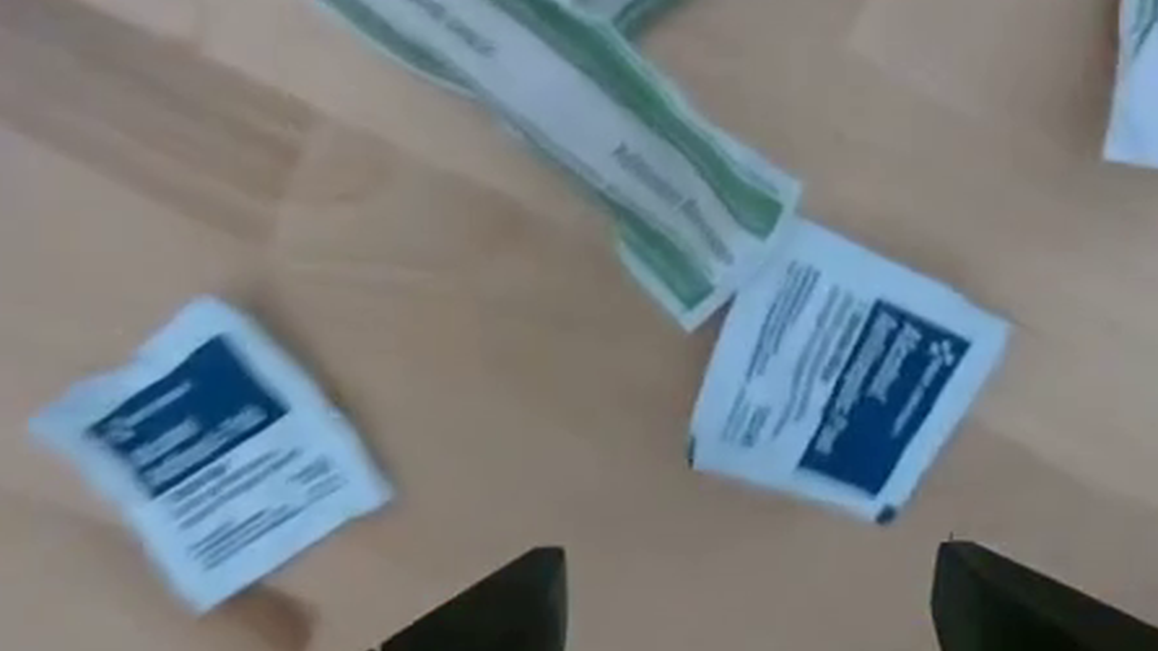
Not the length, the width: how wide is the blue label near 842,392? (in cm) That'd be about 1.8cm.
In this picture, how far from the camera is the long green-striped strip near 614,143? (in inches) About 5.4in.
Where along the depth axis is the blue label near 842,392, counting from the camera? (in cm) Approximately 15.8cm.
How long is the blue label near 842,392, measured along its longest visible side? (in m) close to 0.034m
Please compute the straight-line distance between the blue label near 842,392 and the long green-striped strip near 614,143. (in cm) Roughly 6.1cm in a straight line.
